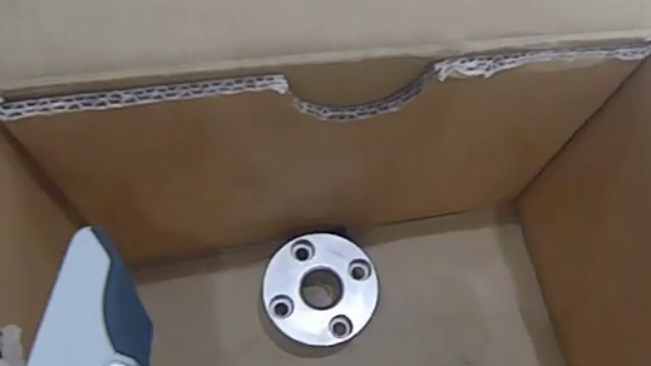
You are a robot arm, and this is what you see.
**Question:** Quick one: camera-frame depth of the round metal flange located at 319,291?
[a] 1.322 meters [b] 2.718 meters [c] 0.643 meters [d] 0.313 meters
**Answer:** [d]

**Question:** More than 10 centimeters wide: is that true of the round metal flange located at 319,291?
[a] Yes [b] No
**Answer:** [b]

